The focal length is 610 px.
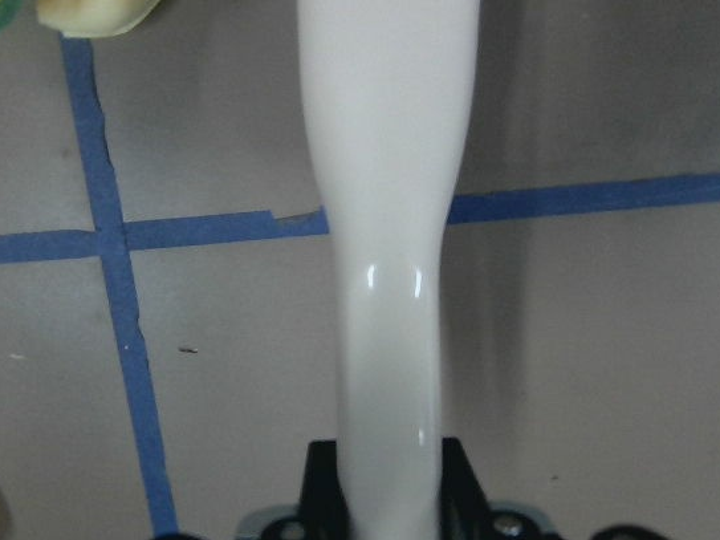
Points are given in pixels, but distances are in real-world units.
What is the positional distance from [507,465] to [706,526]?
0.292ft

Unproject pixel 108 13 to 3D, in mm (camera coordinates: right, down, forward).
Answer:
(-68, -70, 162)

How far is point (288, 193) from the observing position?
7.93 inches

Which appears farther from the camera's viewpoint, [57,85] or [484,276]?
[484,276]

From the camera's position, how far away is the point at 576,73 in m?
0.20

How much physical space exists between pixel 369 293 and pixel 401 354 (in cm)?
1.4

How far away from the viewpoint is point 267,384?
22.3 cm

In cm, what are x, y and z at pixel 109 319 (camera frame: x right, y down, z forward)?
(-8.7, 1.7, 21.2)

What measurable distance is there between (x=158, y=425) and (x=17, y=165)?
10.3cm

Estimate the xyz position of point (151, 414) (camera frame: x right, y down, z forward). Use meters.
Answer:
(-0.076, 0.053, 0.224)

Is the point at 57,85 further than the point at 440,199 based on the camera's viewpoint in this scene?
Yes

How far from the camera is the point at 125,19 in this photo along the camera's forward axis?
16.6 centimetres

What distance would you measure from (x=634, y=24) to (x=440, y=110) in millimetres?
109

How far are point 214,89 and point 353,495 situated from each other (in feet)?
0.42

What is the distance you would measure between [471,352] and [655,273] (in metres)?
0.07

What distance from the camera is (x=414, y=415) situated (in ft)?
0.41

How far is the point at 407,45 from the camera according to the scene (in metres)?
0.12

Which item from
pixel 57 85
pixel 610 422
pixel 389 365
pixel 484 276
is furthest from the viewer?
pixel 610 422

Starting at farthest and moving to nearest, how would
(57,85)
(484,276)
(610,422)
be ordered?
(610,422), (484,276), (57,85)

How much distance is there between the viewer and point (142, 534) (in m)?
0.24

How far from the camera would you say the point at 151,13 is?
0.18 metres

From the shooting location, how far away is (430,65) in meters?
0.12

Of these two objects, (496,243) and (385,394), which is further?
(496,243)
